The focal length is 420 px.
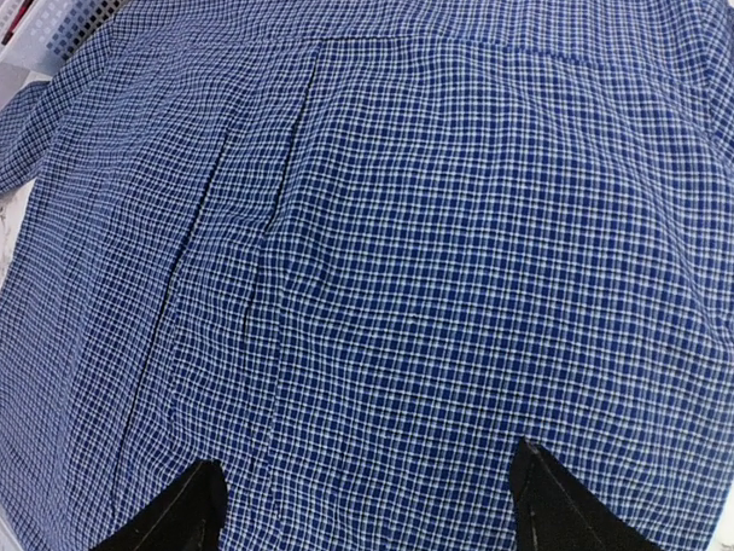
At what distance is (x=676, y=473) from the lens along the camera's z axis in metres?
0.138

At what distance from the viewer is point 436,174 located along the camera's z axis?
199mm

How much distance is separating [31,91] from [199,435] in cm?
46.0

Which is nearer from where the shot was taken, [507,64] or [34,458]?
[507,64]

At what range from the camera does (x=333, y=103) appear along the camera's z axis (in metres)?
0.224

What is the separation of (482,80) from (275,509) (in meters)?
0.248

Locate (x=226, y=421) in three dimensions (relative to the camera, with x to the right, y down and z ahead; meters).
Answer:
(-0.074, 0.077, 0.203)

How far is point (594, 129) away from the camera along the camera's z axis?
183mm

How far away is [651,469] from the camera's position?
0.141m

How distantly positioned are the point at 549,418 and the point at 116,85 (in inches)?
16.33

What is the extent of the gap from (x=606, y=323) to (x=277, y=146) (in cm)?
19.5

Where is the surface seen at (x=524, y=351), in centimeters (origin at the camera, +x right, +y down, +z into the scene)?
(6.9, 3.3, 17.1)

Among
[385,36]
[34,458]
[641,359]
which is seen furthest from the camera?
[34,458]

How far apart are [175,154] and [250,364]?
0.156 metres

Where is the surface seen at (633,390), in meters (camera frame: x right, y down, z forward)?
(0.117, 0.051, 0.153)

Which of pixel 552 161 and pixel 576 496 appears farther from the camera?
pixel 552 161

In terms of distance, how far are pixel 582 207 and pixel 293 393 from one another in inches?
6.49

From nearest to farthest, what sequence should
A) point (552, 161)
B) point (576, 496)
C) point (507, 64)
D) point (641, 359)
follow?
point (576, 496) < point (641, 359) < point (552, 161) < point (507, 64)

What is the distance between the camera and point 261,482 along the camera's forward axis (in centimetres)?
18.9

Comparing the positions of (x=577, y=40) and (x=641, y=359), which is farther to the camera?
(x=577, y=40)

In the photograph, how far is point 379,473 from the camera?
0.177 m

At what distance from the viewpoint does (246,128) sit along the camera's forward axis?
0.797ft

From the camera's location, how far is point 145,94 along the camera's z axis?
0.288 m
